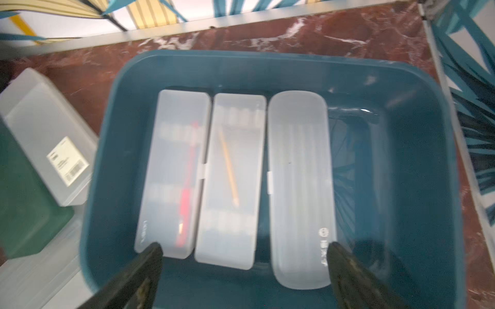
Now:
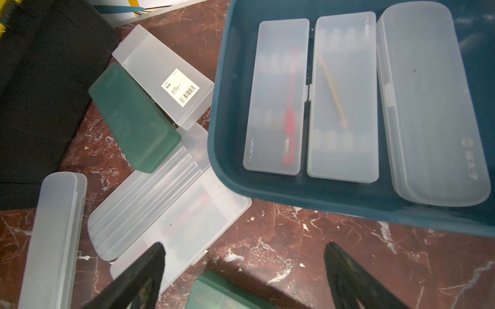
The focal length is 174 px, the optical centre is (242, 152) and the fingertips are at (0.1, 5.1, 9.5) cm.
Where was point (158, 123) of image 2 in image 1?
[39, 204]
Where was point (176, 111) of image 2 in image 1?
[61, 190]
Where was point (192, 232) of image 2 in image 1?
out of view
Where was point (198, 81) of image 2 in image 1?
[88, 155]
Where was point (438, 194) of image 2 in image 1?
[298, 278]
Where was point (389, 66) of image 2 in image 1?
[271, 155]
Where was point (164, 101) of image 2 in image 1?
[48, 176]
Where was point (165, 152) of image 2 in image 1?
[49, 235]
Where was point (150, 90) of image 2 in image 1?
[34, 157]
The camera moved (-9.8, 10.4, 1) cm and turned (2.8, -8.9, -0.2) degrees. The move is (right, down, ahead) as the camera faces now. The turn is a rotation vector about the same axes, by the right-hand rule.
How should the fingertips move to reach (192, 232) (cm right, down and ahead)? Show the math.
Same point in image 1: out of view, so can't triangulate
Estimated depth ~ 21.6 cm
Right of the camera ~ -6.2 cm
Down from the camera ~ 9.3 cm
Offset = (right, down, depth) - fingertips = (-6.2, 9.3, 21.6) - (0.1, 5.1, 9.5) = (-6.3, 4.2, 12.1) cm
Is that point where the fingertips would close? no
